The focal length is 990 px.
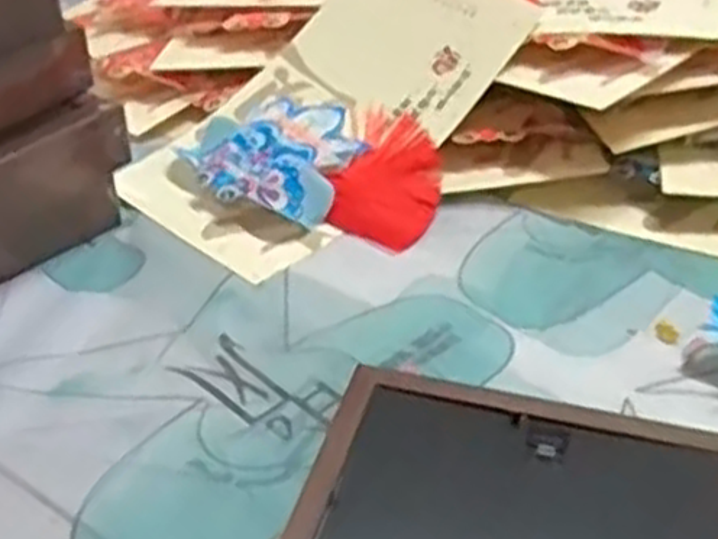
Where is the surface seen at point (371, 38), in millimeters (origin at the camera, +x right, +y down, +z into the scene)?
(10, -186, 815)

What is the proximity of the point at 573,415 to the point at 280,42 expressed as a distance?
0.479 m

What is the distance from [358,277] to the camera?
0.664 m

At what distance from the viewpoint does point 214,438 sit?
537 millimetres

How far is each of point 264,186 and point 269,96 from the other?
0.111 meters

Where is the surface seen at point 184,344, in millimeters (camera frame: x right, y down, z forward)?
(-106, 46, 601)

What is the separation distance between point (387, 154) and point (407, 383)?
0.938 ft

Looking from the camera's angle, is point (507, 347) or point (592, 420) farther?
point (507, 347)

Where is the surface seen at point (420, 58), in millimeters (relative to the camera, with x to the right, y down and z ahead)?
(49, -165, 791)

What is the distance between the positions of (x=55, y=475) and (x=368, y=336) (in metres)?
0.204

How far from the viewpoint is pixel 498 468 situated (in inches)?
18.00

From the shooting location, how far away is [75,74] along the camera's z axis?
701mm

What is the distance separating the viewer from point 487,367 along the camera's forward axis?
588 millimetres

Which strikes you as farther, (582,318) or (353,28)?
(353,28)

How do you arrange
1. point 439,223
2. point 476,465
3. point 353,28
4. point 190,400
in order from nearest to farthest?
1. point 476,465
2. point 190,400
3. point 439,223
4. point 353,28

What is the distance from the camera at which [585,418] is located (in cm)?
48.9

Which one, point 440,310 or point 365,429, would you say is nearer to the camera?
point 365,429

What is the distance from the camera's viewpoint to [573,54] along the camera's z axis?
2.456ft

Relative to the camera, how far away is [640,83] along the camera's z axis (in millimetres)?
715

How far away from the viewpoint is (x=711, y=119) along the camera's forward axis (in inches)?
29.11

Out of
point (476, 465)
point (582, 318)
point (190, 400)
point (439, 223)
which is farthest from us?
point (439, 223)

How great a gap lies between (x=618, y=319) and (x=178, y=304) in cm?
28.2

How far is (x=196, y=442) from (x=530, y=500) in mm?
191
